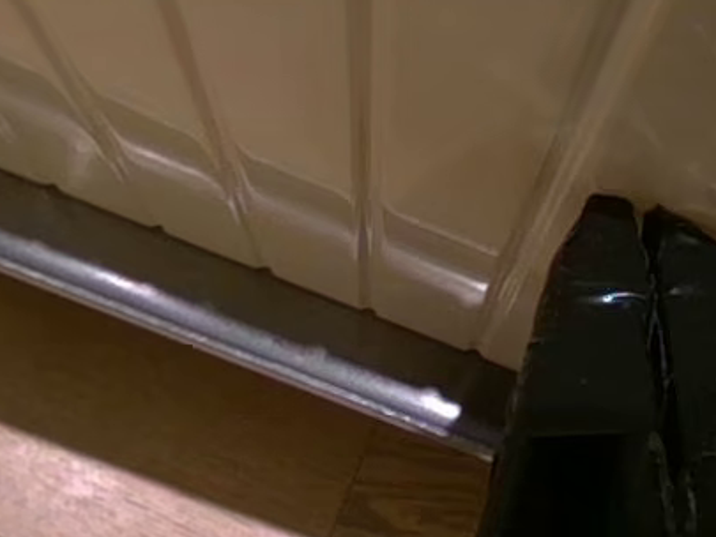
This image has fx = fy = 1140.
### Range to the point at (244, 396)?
~48.9 centimetres.

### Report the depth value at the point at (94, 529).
~48.1 centimetres.

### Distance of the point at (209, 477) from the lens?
~48.3 centimetres.

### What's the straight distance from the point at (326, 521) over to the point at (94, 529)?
~9.3 centimetres.

